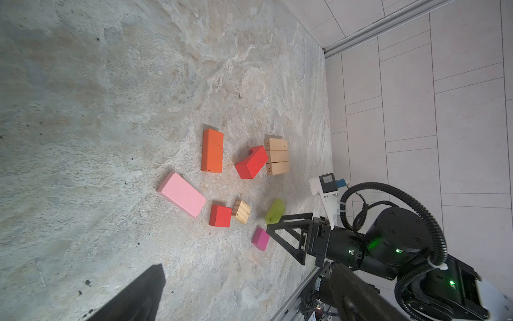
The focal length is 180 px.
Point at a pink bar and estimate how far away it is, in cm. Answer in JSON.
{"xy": [175, 188], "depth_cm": 22.7}
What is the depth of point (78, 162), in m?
0.17
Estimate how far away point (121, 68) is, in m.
0.20
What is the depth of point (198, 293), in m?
0.26
